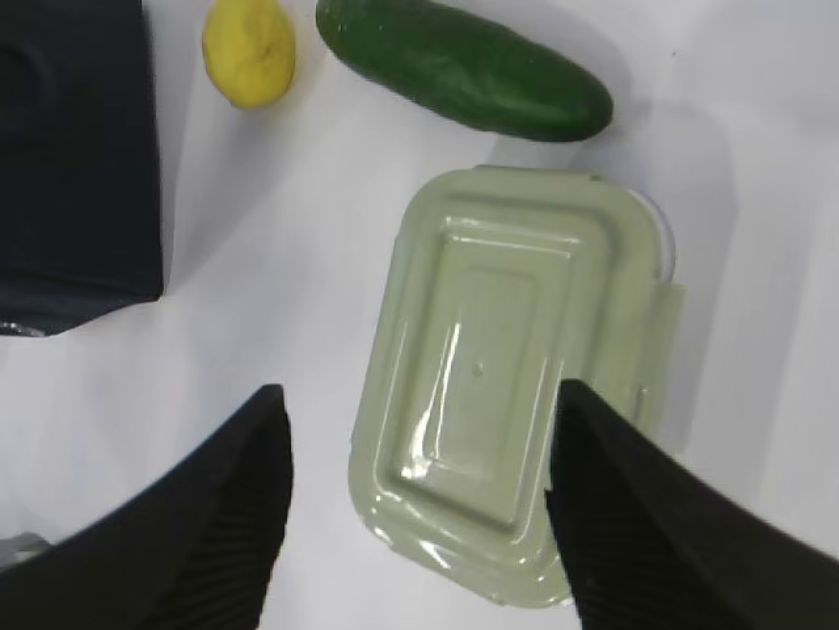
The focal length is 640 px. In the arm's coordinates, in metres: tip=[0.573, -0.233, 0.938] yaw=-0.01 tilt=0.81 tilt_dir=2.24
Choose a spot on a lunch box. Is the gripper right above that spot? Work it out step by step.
Lunch box: pixel (517, 381)
Going straight down, the gripper lands at: (631, 412)
Offset right in the picture ≈ -0.022 m
Offset up in the picture ≈ 0.012 m
Picture right, in the arm's axes = (cos(yaw), sin(yaw)) = (cos(-0.01), sin(-0.01)) = (1.000, -0.010)
Picture up, in the arm's axes = (-sin(yaw), cos(yaw)) = (0.010, 1.000)
Move = offset right × picture right + offset up × picture up = -0.022 × (1.000, -0.010) + 0.012 × (0.010, 1.000) = (-0.022, 0.012) m
Goal = tip + move = (0.573, -0.233) + (-0.022, 0.012) = (0.551, -0.221) m
Distance to move = √((-0.022)² + 0.012²) = 0.025 m
Lined up (within 0.02 m)? 0.025 ≥ 0.02, so no
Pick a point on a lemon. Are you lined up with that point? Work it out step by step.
Lemon: pixel (248, 49)
Going straight down, the gripper lands at: (631, 412)
Offset right in the picture ≈ -0.181 m
Offset up in the picture ≈ 0.193 m
Picture right, in the arm's axes = (cos(yaw), sin(yaw)) = (cos(-0.01), sin(-0.01)) = (1.000, -0.010)
Picture up, in the arm's axes = (-sin(yaw), cos(yaw)) = (0.010, 1.000)
Move = offset right × picture right + offset up × picture up = -0.181 × (1.000, -0.010) + 0.193 × (0.010, 1.000) = (-0.179, 0.195) m
Goal = tip + move = (0.573, -0.233) + (-0.179, 0.195) = (0.394, -0.038) m
Distance to move = √((-0.179)² + 0.195²) = 0.265 m
Lined up (within 0.02 m)? 0.265 ≥ 0.02, so no
